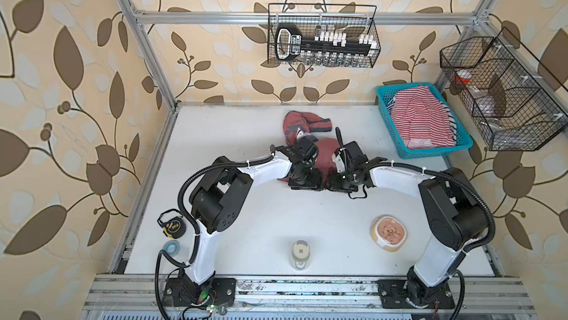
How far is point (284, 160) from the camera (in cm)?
68.1
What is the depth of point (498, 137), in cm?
65.7
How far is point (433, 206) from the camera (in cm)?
49.9
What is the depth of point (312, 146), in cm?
79.9
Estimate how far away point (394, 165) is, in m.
0.641
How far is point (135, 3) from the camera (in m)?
0.914
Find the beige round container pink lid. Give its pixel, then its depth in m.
(389, 232), 0.840 m
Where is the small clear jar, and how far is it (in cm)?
(300, 256), 72.5 cm
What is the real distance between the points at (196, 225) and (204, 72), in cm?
73.4
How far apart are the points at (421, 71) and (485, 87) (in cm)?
29.6
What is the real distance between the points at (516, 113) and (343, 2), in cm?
61.3
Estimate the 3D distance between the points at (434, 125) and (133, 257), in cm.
116.4
